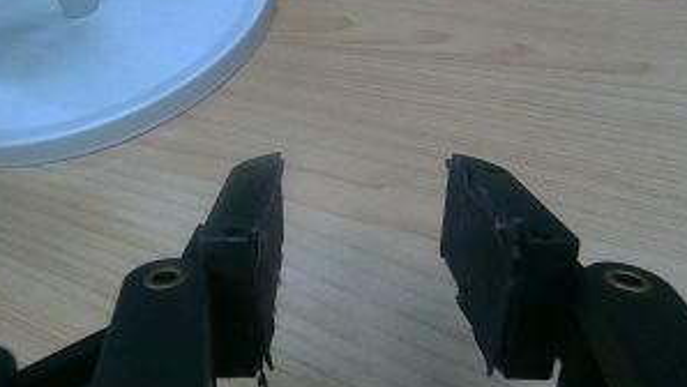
<question>Which is more close to camera, pixel (344, 254) or pixel (35, 5)? Tell me briefly.</question>
<answer>Pixel (344, 254) is closer to the camera.</answer>
<question>Out of pixel (515, 160) and pixel (155, 10), which one is the farther away? Tell me briefly.</question>
<answer>Looks like pixel (155, 10).</answer>
<question>Work out how far pixel (151, 81) is from pixel (174, 219). I need it in cm. No need to be exact. Tell me briefly.</question>
<answer>It comes to 7 centimetres.</answer>
<question>Tell me which of pixel (151, 81) and pixel (416, 12) is more distant from the lens. Tell me briefly.</question>
<answer>Pixel (416, 12) is further away.</answer>
<question>Give the depth of pixel (174, 219) relative to the camera. I need it in cm. No need to be exact. Tell me briefly.</question>
<answer>Roughly 18 centimetres.</answer>
